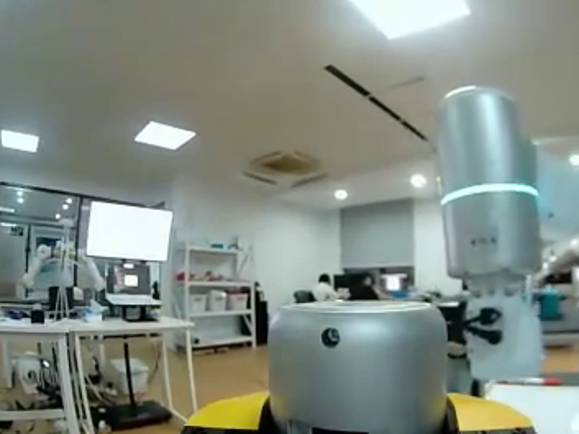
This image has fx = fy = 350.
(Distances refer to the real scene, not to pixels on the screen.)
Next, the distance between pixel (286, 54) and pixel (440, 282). Roughly 4.28 meters
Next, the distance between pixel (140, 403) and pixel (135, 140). Roughly 2.91 meters
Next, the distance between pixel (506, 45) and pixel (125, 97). Roughly 3.29 meters
